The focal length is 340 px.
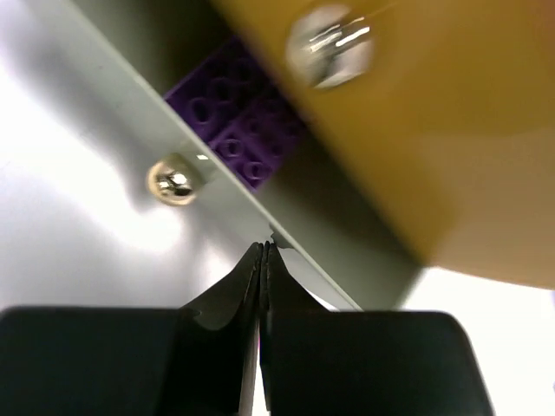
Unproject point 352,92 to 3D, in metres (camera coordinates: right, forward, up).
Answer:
(0.020, 0.092, 0.033)

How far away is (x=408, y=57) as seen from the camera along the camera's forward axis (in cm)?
7.7

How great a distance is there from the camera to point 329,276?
5.23 inches

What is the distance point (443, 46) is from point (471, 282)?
306 millimetres

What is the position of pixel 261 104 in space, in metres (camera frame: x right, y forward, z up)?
(-0.006, 0.118, 0.038)

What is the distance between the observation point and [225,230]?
21.5cm

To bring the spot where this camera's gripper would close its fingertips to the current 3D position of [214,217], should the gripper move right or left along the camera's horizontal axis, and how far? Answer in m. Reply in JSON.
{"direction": "left", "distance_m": 0.033}

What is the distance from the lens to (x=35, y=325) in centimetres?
3.3

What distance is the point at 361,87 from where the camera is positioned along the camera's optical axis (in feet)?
0.29

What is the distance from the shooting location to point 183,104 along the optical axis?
107 mm

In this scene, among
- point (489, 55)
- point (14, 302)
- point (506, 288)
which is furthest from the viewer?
point (506, 288)

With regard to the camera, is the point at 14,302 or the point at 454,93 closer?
the point at 454,93

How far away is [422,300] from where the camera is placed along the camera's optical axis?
288 millimetres

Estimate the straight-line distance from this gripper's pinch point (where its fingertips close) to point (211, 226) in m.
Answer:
0.07

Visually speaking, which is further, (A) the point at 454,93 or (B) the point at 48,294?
(B) the point at 48,294

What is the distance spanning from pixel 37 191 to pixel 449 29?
0.19 meters

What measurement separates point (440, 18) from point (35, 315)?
8.2 centimetres

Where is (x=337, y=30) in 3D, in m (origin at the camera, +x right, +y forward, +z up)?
(0.014, 0.078, 0.042)

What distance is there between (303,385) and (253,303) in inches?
2.30

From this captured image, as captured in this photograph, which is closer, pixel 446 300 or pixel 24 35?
pixel 24 35

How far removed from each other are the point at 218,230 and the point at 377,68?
15.2cm

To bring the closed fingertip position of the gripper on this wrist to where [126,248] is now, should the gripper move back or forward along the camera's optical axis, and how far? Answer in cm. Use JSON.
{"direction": "forward", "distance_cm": 4.0}

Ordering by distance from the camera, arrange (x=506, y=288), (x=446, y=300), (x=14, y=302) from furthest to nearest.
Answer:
(x=506, y=288) > (x=446, y=300) > (x=14, y=302)

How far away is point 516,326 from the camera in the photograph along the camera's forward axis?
349 mm

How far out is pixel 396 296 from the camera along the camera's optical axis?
14.6cm

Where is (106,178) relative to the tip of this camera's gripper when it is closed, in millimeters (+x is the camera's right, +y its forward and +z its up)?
(-88, 36, 35)

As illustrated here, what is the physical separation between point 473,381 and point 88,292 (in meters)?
0.19
